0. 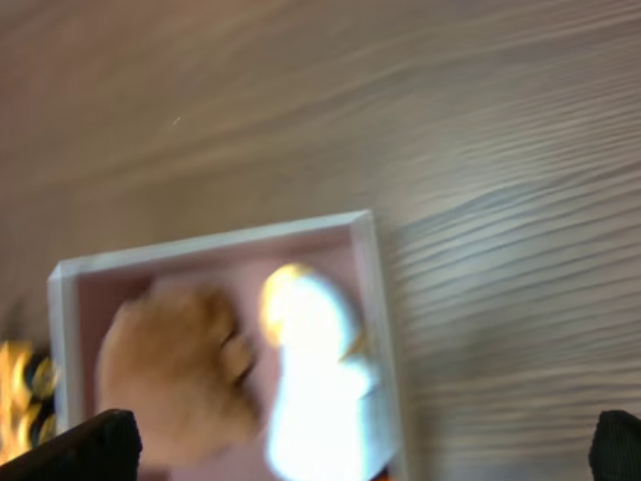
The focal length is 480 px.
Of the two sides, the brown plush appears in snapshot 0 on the left.
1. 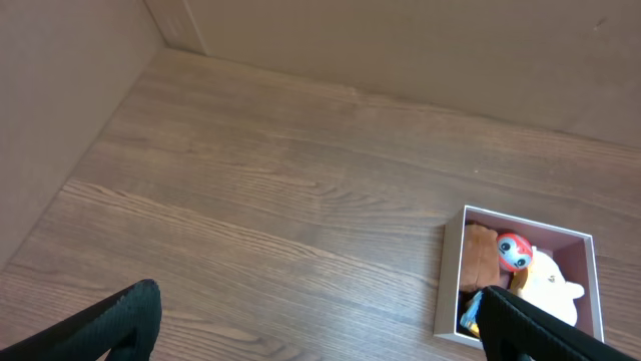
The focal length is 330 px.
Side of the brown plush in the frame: right.
